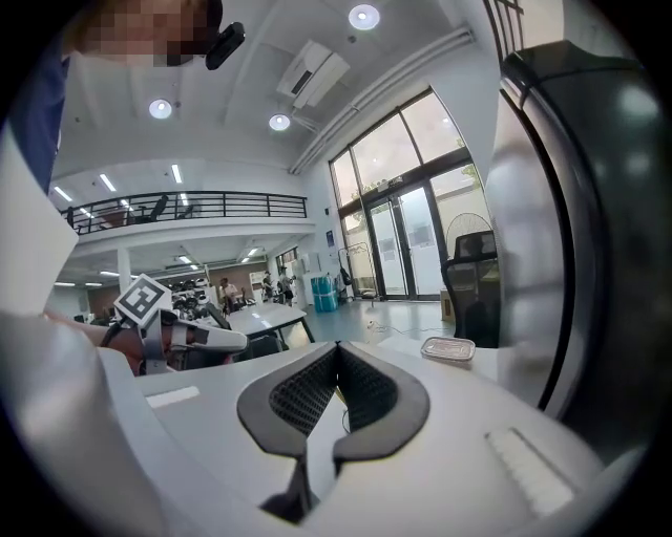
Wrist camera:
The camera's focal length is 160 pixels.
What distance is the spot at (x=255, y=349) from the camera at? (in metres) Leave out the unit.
1.16
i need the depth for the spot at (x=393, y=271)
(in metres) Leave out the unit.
3.55
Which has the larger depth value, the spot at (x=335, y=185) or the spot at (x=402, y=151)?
spot at (x=335, y=185)
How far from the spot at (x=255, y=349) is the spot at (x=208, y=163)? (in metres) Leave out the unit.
5.38
